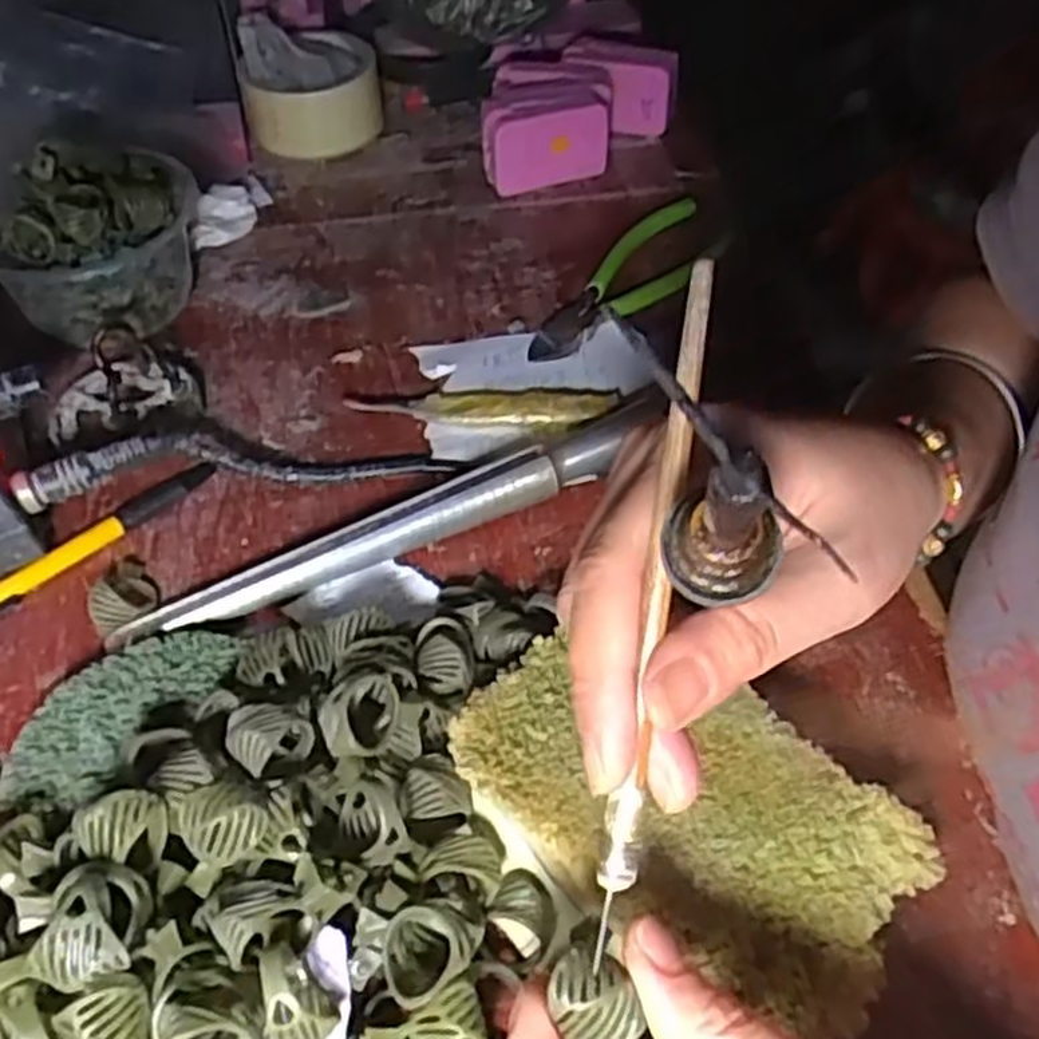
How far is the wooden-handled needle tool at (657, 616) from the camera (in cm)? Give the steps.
Edge pixels: (693, 268), (599, 964)
Physical span parallel to the image plane ~ 15.7 cm
Span in the image = sqrt((693 - 599)**2 + (964 - 268)**2) = 702 px
Focal length ~ 960 px
Distance from the camera = focal length * physical span / span in the image = 960 * 15.7 / 702 = 21.5 cm
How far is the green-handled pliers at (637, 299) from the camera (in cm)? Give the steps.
Edge pixels: (530, 355), (696, 200)
Physical span parallel to the image plane ~ 12.3 cm
Span in the image = sqrt((696 - 530)**2 + (355 - 200)**2) = 227 px
Distance from the camera = focal length * physical span / span in the image = 960 * 12.3 / 227 = 52.0 cm
